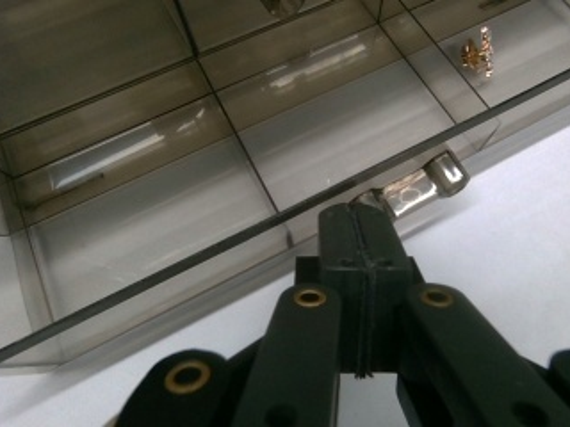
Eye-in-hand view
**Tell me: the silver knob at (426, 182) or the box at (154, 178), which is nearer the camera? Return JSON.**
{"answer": "silver knob"}

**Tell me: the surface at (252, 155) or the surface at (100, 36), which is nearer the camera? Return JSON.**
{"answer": "surface at (100, 36)"}

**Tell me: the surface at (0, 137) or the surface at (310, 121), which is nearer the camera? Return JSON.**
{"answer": "surface at (0, 137)"}

